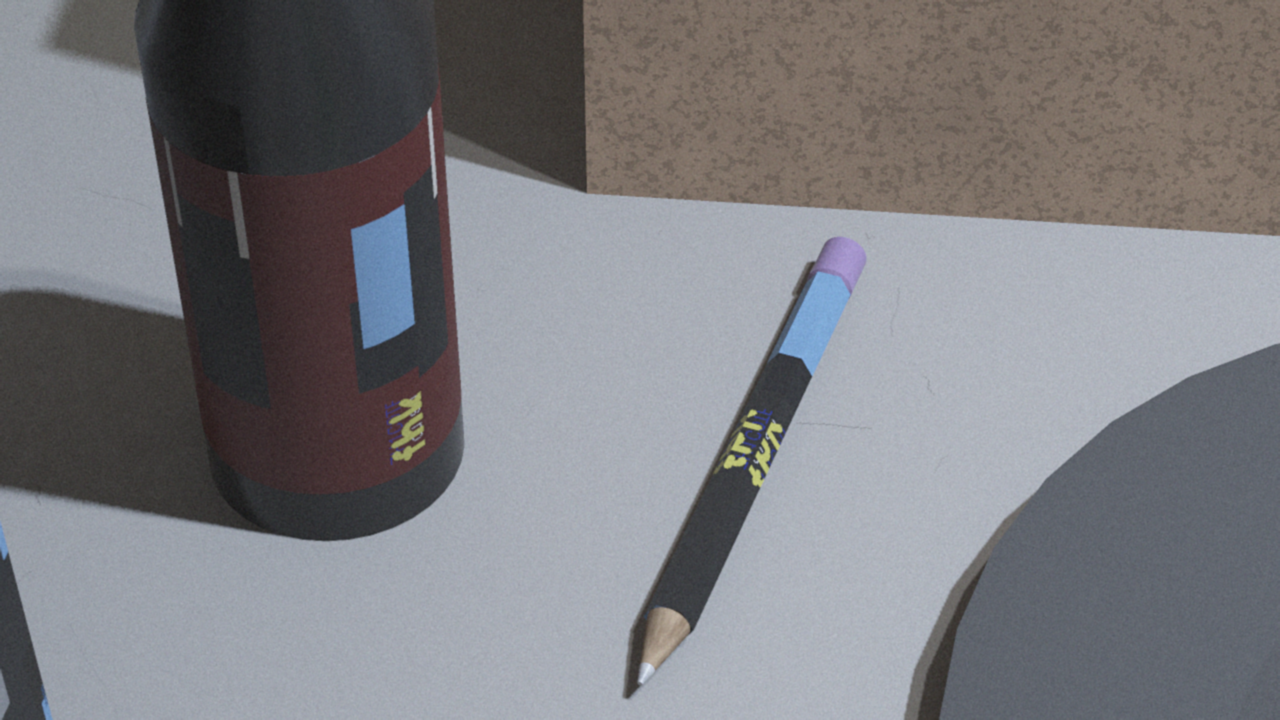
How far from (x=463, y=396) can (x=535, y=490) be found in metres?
0.034

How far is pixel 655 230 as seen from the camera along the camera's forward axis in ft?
2.021

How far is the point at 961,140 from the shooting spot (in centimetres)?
60.3

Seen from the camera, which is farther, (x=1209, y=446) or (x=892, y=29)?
(x=892, y=29)

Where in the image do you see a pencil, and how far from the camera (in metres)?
(749,454), 0.548 metres

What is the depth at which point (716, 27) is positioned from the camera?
0.587 meters

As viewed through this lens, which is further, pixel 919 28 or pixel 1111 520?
pixel 919 28

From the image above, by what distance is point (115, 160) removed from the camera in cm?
63.5

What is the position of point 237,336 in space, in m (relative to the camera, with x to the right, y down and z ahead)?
(-0.080, -0.005, 0.506)

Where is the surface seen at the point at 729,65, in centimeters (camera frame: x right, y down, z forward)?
(2.1, -6.9, 59.4)

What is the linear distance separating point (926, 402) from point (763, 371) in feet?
0.123

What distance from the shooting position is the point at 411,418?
52.9 cm

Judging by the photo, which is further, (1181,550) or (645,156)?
(645,156)

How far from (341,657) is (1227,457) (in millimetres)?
193

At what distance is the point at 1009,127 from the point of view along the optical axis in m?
0.599

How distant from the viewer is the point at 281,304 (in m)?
0.495

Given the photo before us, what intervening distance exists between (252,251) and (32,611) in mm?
100

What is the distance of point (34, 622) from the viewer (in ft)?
1.732
